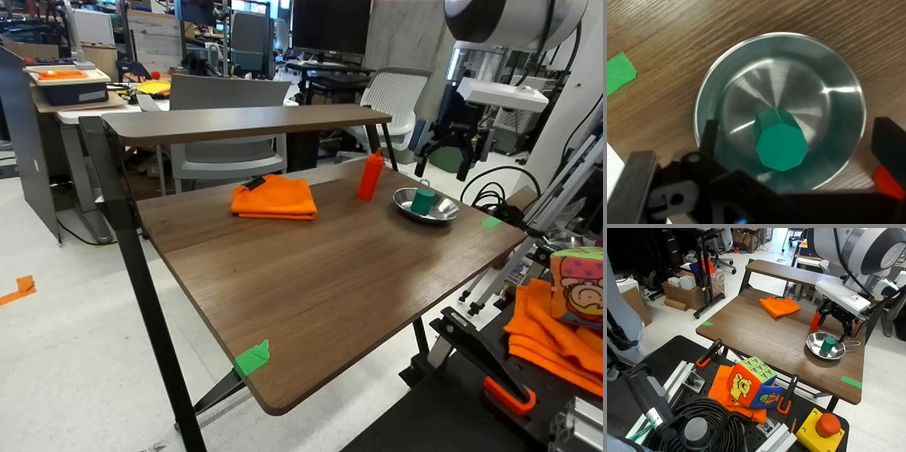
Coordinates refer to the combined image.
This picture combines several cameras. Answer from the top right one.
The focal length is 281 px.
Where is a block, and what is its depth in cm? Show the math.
Position in the image: (782, 147)
Endpoints: (755, 149), (801, 130)
Size in the image = √((801 - 755)² + (149 - 130)²) = 50 px
True size ≈ 3.4 cm
Distance = focal length × true size / size in the image = 281 × 3.4 / 50 = 19.1 cm
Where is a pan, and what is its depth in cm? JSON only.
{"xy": [769, 75], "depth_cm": 23.2}
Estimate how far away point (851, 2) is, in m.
0.223
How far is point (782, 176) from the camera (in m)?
0.247
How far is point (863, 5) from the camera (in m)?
0.224
